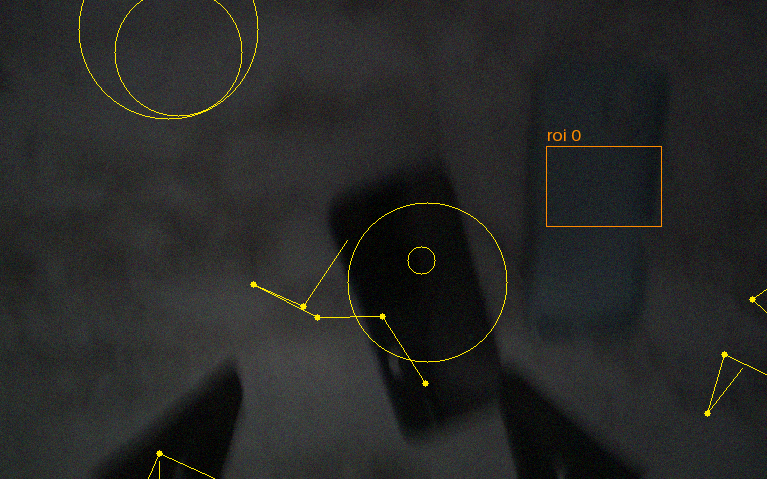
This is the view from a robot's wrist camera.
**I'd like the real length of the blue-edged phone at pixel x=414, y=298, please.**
0.145 m.

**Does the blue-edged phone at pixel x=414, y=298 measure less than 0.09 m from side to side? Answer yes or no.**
Yes.

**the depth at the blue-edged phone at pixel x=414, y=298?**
0.153 m.

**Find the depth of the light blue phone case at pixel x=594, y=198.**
0.165 m.

